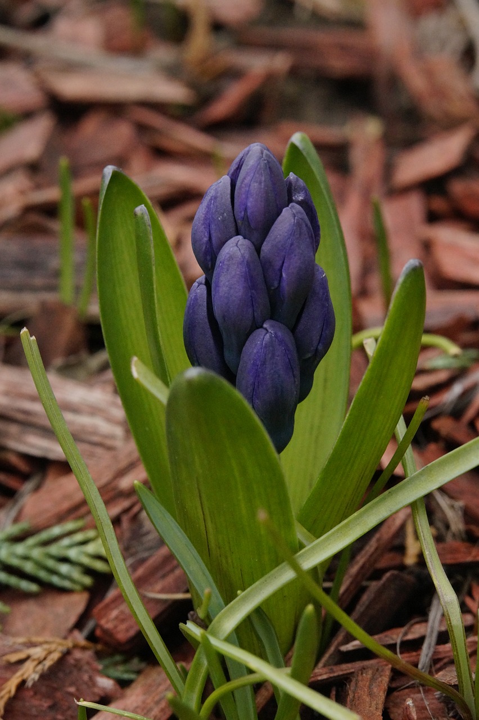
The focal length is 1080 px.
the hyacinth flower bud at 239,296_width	1.1 centimeters
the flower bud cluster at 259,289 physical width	2.8 centimeters
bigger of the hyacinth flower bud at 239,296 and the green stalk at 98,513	The green stalk
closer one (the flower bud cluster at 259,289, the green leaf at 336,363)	The flower bud cluster
